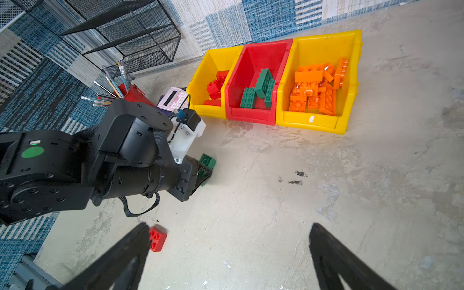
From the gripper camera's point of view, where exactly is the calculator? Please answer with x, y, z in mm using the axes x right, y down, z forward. (-186, -126, 528)
